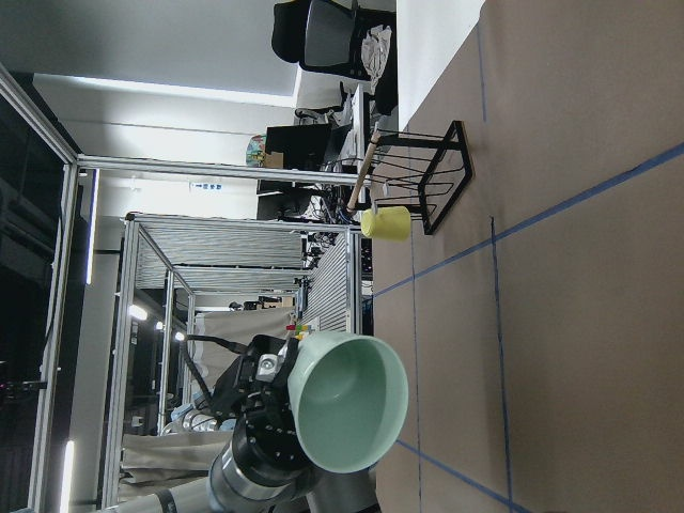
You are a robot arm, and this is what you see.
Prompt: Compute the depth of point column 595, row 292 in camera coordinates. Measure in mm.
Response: 559

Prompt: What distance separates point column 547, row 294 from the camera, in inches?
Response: 25.5

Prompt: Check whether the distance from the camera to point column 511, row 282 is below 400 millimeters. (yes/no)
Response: No.

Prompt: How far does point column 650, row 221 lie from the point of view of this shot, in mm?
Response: 484

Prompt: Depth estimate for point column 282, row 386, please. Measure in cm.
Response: 45.0

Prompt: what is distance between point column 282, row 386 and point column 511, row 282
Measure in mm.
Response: 430

